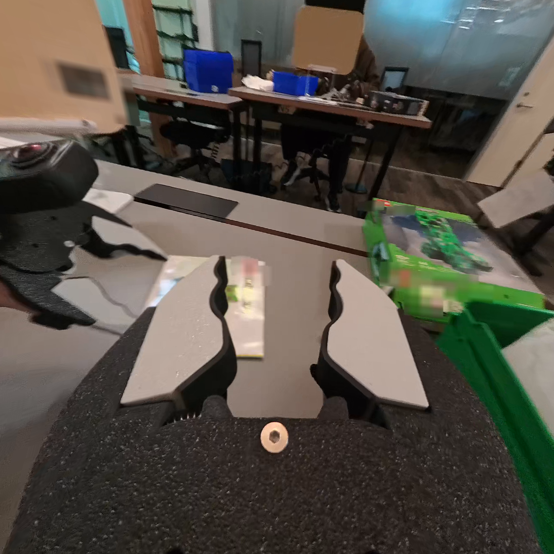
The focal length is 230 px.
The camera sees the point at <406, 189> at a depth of 2.86 metres.
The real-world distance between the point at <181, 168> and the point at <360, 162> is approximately 2.56 metres.
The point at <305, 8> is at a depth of 1.14 metres.
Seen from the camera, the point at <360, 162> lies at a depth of 3.47 metres.
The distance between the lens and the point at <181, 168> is 2.31 metres.
